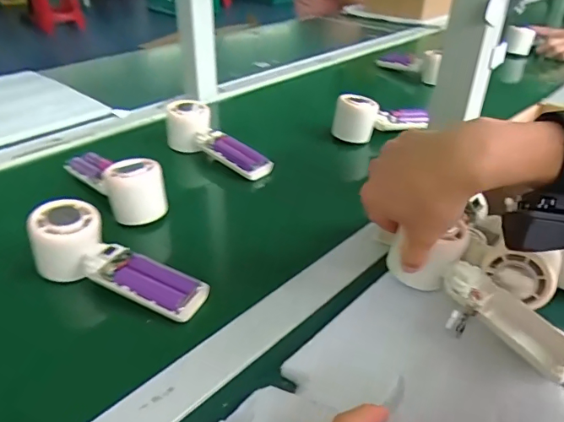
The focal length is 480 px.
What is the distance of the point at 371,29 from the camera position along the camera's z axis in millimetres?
1348

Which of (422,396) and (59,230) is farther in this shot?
(59,230)

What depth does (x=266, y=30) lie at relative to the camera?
48.65 inches

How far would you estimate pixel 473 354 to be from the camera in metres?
0.36

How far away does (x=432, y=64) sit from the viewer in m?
0.88

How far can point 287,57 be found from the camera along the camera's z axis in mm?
1252

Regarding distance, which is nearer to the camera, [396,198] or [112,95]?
[396,198]

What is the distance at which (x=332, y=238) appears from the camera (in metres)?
0.75

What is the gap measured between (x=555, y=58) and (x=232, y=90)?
77.5 centimetres

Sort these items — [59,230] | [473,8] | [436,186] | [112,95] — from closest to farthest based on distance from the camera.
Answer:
[436,186], [59,230], [473,8], [112,95]

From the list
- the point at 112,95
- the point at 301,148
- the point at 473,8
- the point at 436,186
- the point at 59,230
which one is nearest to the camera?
the point at 436,186

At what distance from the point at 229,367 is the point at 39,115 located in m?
0.58

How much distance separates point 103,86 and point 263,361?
3.087 feet

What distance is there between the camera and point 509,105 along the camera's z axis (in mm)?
1157

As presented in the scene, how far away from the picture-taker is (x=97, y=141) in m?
0.69

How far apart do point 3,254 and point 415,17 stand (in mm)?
1251

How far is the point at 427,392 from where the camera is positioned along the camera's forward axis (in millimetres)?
333

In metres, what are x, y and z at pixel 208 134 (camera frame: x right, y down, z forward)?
(-0.096, -0.099, 0.623)

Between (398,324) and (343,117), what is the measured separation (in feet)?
1.18

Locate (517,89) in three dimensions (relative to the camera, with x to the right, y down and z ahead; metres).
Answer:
(0.556, -0.285, 1.134)

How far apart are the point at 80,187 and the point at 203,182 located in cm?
16.7

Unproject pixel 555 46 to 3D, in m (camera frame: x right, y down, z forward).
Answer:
(0.622, -0.374, 1.097)

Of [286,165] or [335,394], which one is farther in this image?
[286,165]
